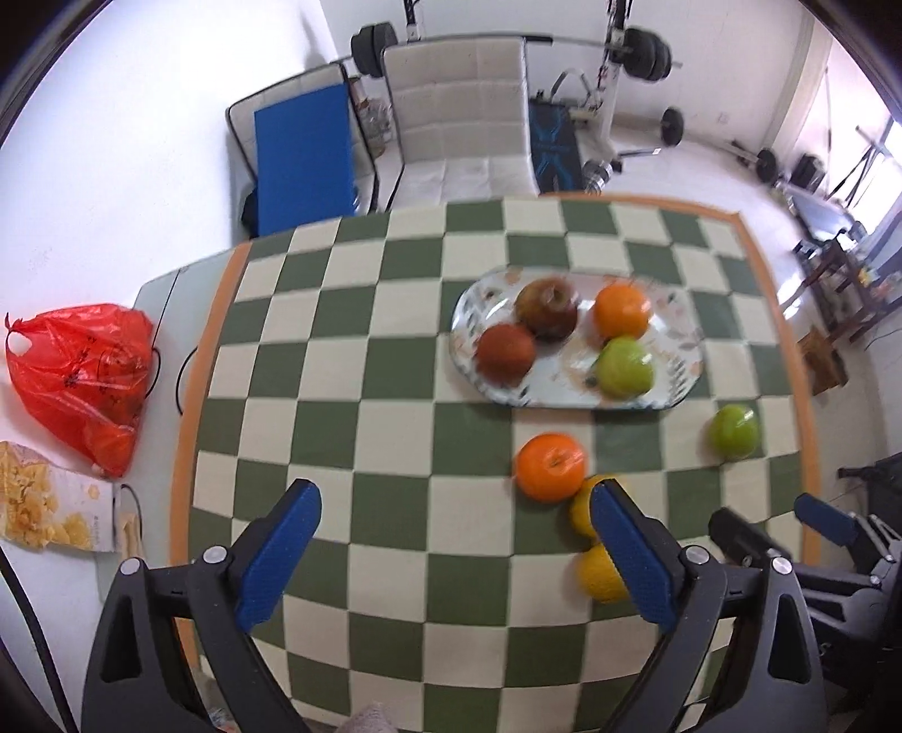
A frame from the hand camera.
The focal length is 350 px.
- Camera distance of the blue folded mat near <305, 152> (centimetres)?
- About 73cm from the camera.
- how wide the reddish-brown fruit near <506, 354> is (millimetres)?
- 52mm or so.
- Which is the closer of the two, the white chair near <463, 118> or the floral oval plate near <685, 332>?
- The floral oval plate is closer.
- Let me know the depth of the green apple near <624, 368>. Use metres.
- I'd say 0.29m.
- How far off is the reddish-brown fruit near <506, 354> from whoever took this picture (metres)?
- Its depth is about 0.30m.
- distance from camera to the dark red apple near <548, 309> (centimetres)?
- The depth is 30cm.
